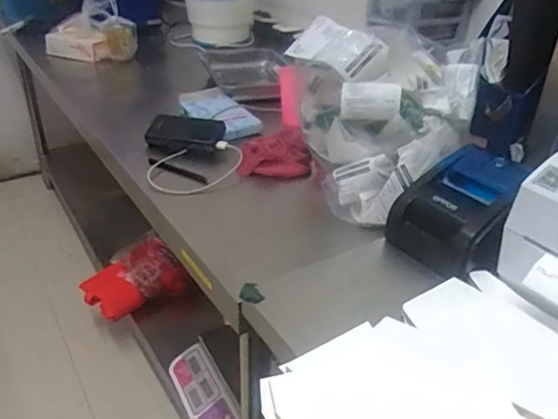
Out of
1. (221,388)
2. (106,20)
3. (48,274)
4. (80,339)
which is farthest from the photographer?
(48,274)

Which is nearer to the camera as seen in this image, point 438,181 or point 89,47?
point 438,181

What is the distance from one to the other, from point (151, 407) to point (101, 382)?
19.0 cm

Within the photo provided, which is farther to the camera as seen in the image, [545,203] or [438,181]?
[438,181]

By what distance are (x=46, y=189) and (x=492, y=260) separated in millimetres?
2078

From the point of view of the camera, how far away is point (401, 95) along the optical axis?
0.706 meters

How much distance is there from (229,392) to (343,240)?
23.31 inches

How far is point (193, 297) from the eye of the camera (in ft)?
5.088

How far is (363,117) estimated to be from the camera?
2.372 ft

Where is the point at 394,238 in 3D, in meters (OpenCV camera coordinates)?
(0.153, 0.038, 0.689)

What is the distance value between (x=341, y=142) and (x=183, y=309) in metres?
0.983

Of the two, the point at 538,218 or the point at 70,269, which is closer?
the point at 538,218

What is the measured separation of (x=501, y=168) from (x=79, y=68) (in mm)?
1155

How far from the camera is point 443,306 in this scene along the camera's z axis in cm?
58.8

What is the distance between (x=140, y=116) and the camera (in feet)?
4.296

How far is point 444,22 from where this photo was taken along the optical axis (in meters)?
1.121

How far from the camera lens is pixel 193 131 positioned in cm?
99.2

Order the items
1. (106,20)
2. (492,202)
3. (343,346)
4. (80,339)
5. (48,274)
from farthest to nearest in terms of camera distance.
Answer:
(48,274), (80,339), (106,20), (492,202), (343,346)

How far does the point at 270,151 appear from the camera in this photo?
914mm

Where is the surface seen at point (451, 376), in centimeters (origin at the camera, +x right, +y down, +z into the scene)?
(18.3, 17.7, 55.4)

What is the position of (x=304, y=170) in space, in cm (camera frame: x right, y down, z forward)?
(4.5, -6.9, 90.5)

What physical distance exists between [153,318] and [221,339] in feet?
1.357

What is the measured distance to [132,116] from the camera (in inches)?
52.35
